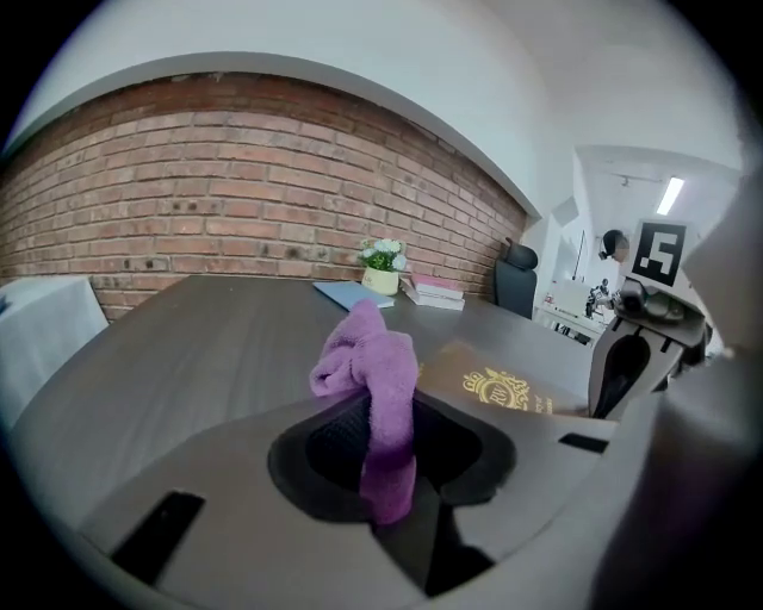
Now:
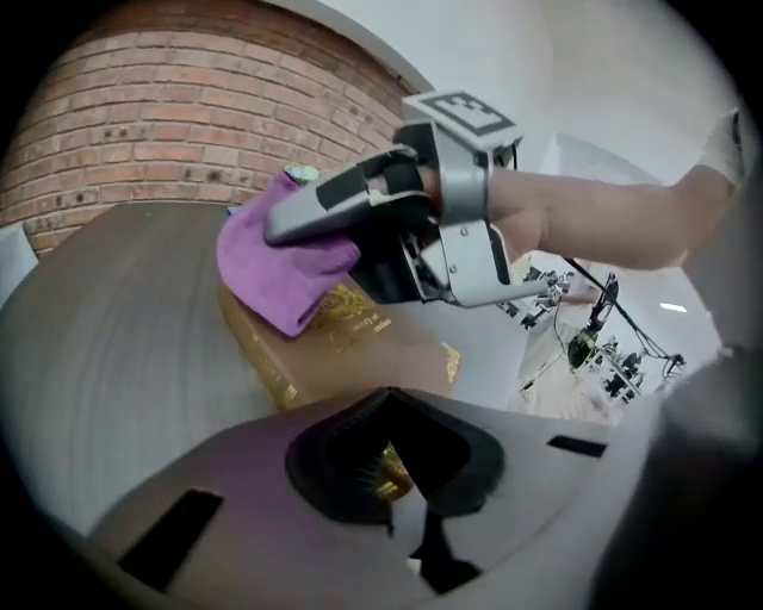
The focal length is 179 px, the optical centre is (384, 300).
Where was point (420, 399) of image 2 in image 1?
on the gripper
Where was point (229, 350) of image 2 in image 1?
hidden
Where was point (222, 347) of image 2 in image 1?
hidden
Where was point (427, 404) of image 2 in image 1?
on the gripper
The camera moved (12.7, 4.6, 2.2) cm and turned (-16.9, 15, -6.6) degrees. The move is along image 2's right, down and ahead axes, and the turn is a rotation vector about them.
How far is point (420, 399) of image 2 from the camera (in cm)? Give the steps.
In image 1: it moves with the camera, so can't triangulate
Estimated depth ≈ 6.9 cm
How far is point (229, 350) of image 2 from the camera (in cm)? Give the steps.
In image 1: hidden, so can't triangulate
Estimated depth ≈ 12.8 cm
